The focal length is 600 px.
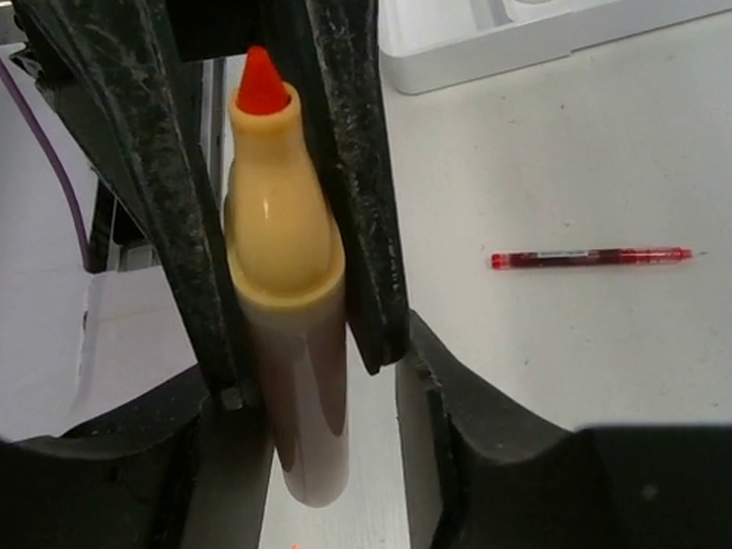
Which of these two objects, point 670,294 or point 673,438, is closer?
point 673,438

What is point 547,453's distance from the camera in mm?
41

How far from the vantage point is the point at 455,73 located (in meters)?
0.44

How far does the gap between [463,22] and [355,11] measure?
0.45 meters

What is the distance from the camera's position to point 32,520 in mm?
41

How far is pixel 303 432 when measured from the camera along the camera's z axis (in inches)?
4.16

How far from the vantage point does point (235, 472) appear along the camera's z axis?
8.9 centimetres

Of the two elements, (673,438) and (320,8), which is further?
(320,8)

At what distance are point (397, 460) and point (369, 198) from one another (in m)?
0.30

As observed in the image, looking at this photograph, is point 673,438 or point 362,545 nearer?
point 673,438

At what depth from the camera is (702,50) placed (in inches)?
16.01

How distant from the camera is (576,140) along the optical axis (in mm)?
405

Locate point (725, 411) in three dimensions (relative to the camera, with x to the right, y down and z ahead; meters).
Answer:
(0.190, 0.072, 0.315)

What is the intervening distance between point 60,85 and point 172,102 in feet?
0.19

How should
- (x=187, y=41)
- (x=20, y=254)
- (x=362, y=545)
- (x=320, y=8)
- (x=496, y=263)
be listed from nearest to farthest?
(x=320, y=8), (x=187, y=41), (x=362, y=545), (x=496, y=263), (x=20, y=254)

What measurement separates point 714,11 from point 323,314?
1.507 feet

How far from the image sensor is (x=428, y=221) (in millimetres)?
411

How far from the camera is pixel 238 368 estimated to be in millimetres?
89

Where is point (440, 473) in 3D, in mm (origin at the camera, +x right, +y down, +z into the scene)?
(8, 22, 66)

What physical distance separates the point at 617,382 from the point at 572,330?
0.04 m

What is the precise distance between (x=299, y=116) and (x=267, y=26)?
0.04 meters

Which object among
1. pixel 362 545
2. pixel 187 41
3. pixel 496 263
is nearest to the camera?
pixel 187 41

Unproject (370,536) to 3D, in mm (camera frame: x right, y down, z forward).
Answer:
(3, 147, 338)
